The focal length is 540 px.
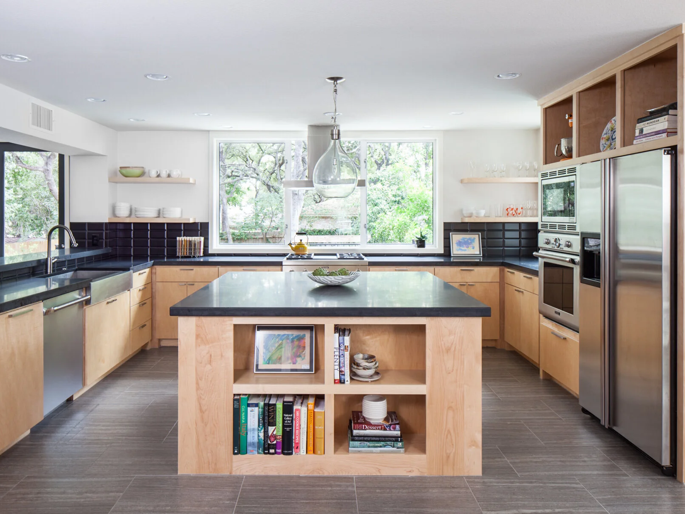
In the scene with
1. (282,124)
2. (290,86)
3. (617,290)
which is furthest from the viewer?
(282,124)

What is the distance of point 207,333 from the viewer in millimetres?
2719

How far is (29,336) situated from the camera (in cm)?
313

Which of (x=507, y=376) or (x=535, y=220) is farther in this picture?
(x=535, y=220)

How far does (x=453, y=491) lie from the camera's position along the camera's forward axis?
8.50ft

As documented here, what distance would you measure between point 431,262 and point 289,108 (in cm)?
213

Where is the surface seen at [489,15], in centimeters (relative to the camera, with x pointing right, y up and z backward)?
(76, 125, -278)

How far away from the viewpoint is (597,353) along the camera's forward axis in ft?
11.2

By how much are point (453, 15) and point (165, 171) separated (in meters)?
4.27

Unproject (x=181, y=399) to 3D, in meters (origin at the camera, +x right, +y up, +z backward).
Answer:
(-0.82, -0.72, -2.72)

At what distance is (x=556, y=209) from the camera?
161 inches

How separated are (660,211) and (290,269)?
3.57 metres

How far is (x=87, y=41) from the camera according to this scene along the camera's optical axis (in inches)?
122

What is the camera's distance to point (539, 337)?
4605 mm

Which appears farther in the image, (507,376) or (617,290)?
(507,376)

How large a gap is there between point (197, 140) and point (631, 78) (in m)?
4.57

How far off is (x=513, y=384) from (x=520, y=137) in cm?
315

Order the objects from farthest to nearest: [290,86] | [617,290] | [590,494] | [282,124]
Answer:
[282,124]
[290,86]
[617,290]
[590,494]

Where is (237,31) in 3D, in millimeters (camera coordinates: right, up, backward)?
(-583, 1255, -2985)

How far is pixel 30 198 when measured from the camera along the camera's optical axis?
596 cm

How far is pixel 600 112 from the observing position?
3.98 m

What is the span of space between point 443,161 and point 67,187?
4277mm
